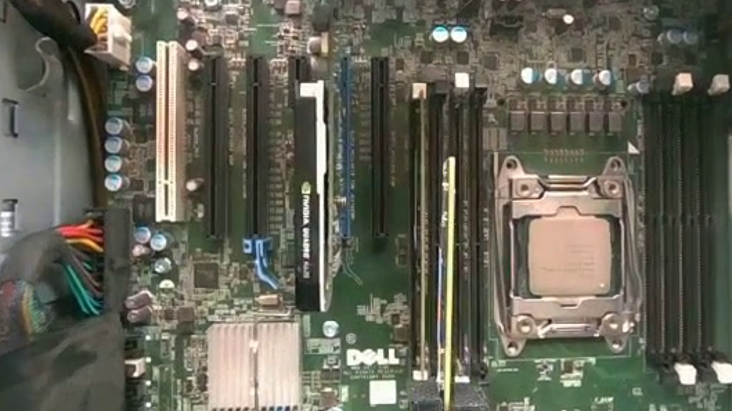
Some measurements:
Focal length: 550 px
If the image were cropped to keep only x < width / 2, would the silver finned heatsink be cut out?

no

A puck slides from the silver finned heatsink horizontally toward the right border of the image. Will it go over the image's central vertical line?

yes

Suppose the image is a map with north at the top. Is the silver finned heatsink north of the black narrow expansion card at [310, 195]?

no

